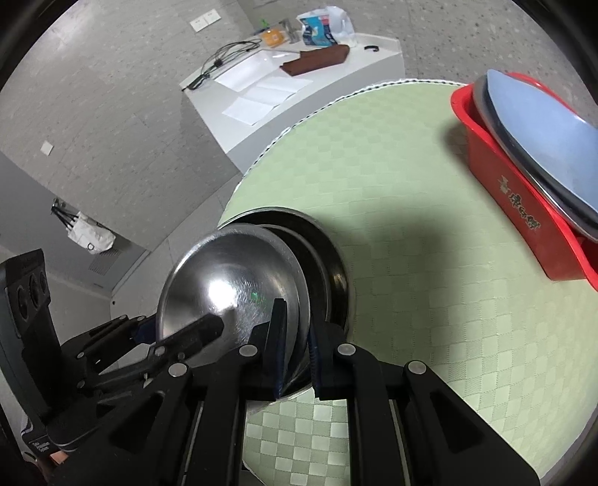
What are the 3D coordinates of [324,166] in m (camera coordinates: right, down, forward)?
(0.036, -0.093, 0.256)

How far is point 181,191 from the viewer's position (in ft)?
5.389

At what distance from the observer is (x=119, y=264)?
1.724 m

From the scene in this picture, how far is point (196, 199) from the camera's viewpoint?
1781 mm

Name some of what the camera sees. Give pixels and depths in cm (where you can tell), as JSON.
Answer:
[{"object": "blue plate", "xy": [542, 123]}, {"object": "steel bowl", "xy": [232, 277], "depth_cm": 15.4}, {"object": "white bag", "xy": [90, 236]}, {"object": "round green table", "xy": [411, 187], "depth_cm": 20.6}, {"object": "red basket", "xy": [516, 209]}, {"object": "white sink counter", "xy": [299, 75], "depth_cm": 54.3}]

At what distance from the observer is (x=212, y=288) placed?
157 mm

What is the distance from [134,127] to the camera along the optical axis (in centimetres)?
106.9

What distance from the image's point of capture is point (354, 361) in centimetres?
6.8

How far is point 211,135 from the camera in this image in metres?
1.437

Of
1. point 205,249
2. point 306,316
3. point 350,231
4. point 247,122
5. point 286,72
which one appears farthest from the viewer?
point 286,72

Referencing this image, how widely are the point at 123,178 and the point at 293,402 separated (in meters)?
1.750

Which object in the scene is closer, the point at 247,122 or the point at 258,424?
the point at 258,424

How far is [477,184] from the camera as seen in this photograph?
176 mm

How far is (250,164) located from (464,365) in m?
0.569

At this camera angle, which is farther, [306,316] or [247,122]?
[247,122]

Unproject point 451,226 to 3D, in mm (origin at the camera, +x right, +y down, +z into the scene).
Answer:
(145, -19, 176)

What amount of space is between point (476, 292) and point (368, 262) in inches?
4.08

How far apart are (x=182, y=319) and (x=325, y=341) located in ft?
0.396
